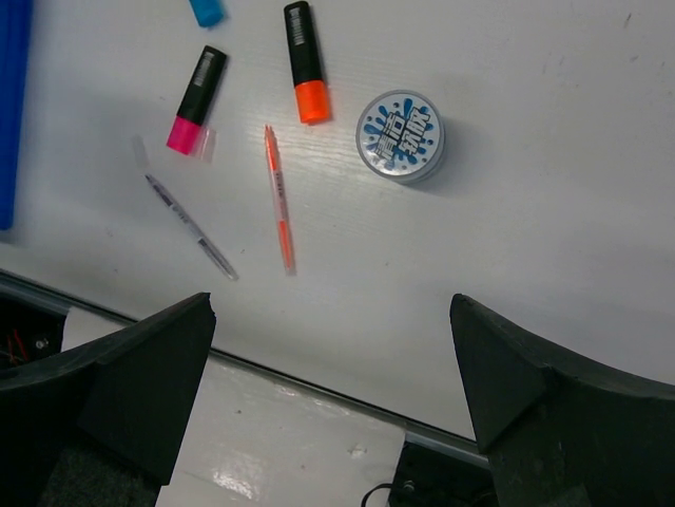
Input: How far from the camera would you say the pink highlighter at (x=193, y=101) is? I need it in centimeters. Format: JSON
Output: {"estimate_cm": 39.6}
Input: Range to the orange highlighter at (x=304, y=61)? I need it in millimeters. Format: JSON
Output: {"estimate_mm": 364}
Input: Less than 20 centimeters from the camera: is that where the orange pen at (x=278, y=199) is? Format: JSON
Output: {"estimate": false}
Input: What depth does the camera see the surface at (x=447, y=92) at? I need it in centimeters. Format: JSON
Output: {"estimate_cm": 34.9}
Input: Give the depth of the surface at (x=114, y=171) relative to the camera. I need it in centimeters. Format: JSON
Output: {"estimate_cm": 44.5}
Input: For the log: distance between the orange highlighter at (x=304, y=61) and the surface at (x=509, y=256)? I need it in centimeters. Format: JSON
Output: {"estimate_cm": 24.6}
